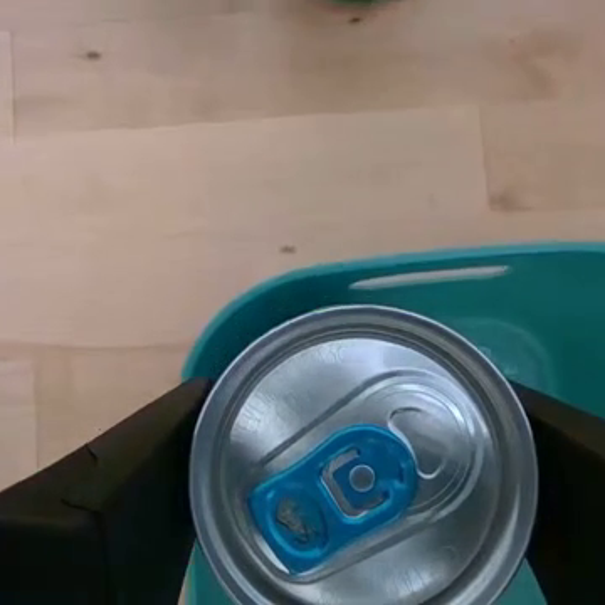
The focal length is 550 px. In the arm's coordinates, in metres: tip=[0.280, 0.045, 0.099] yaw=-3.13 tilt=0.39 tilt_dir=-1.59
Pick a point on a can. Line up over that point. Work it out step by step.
Can: at (362, 456)
Spot straight below the gripper: (344, 402)
Gap right in the picture: about -0.001 m
Gap up in the picture: about -0.005 m
Picture right, in the arm's axes = (cos(yaw), sin(yaw)) = (cos(-3.13), sin(-3.13)) = (-1.000, -0.012)
Picture up, in the arm's axes = (-sin(yaw), cos(yaw)) = (0.012, -1.000)
Move = gap right * picture right + gap up * picture up = -0.001 * (-1.000, -0.012) + (-0.005) * (0.012, -1.000) = (0.001, 0.005) m
New position = tip + move = (0.280, 0.045) + (0.001, 0.005) = (0.281, 0.050) m
Length of the move = sqrt(0.001^2 + 0.005^2) = 0.005 m
Lined up before moving (within 0.02 m)? 0.005 < 0.02, so yes
